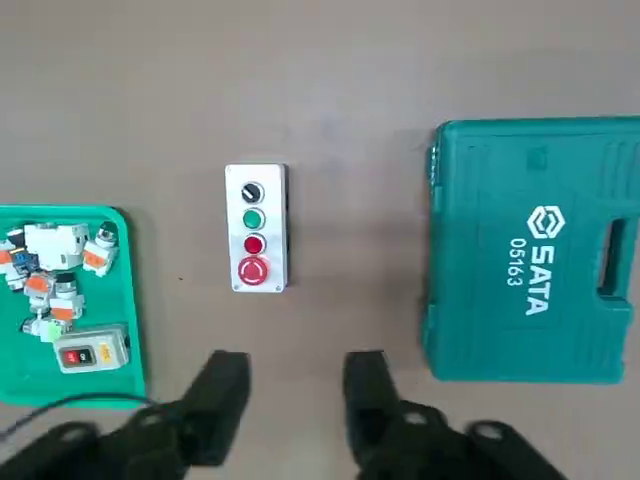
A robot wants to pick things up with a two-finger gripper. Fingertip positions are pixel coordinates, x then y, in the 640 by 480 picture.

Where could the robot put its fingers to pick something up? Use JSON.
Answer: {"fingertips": [[226, 227], [292, 228]]}

